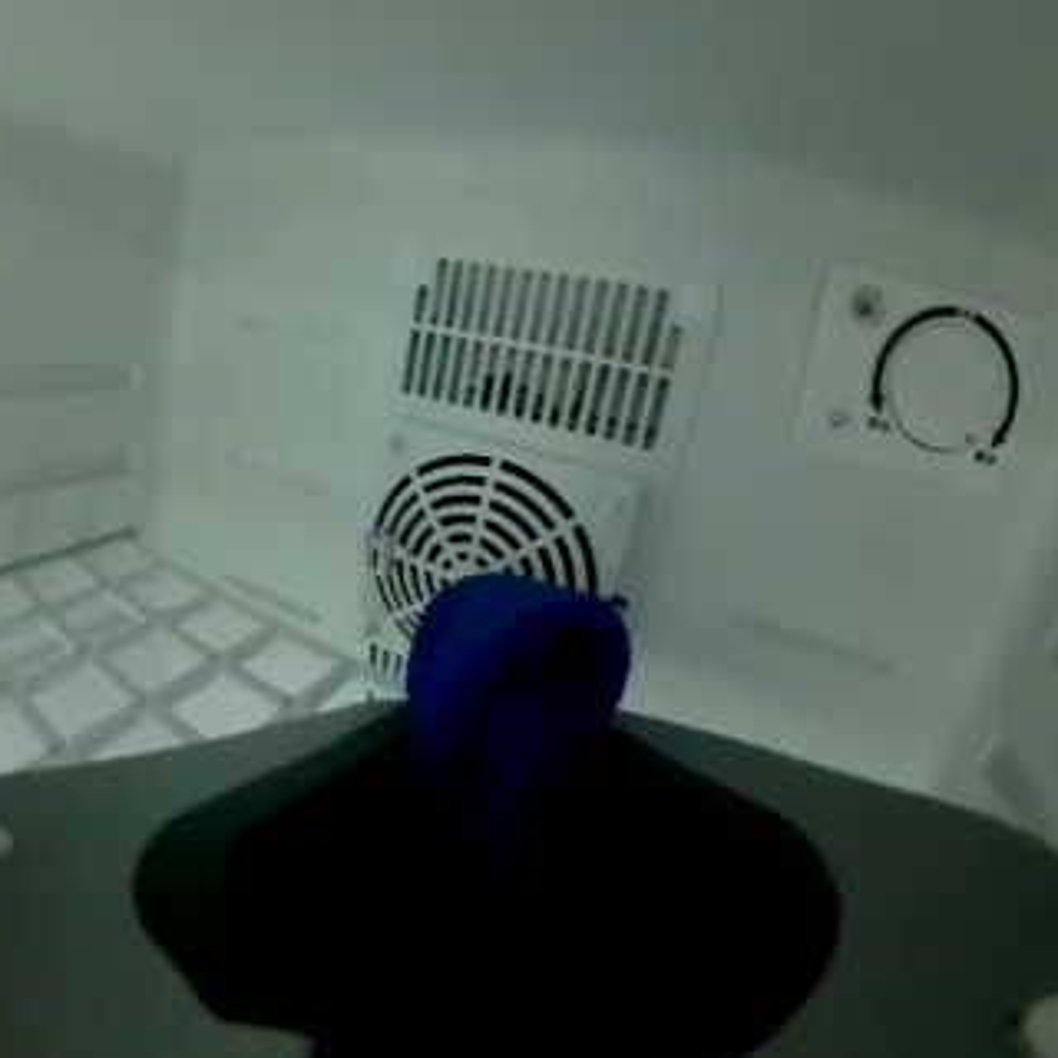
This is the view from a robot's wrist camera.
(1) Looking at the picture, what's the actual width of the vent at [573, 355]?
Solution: about 1.8 in
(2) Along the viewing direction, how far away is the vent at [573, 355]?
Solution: about 5.8 in
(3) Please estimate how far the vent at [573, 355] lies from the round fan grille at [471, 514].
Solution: about 2.3 in
